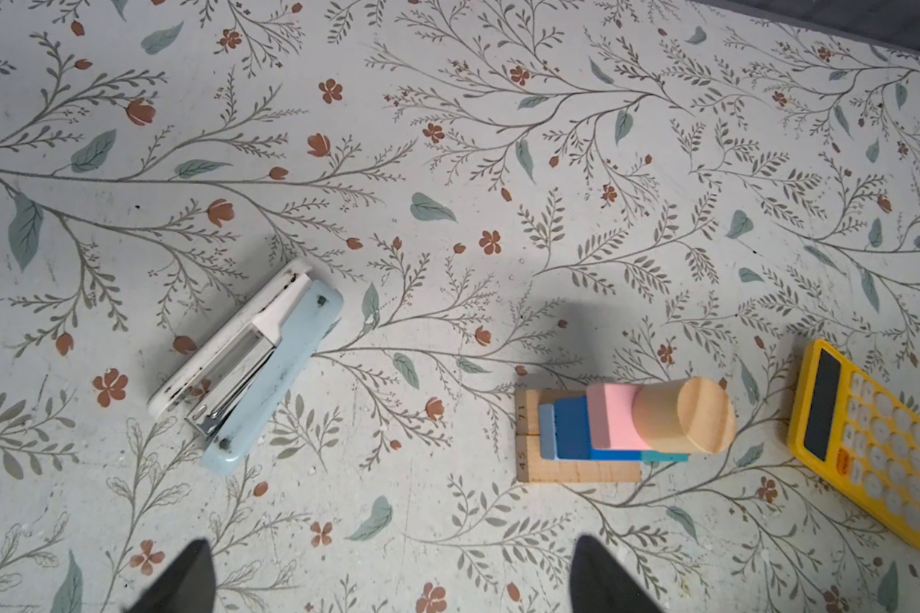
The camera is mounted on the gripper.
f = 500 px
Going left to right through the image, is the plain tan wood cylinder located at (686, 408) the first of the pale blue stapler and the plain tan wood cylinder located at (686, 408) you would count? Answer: No.
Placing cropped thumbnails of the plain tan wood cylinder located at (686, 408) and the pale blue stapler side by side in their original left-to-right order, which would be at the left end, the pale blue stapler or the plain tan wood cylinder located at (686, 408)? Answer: The pale blue stapler.
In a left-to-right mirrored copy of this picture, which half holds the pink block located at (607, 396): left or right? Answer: Left.
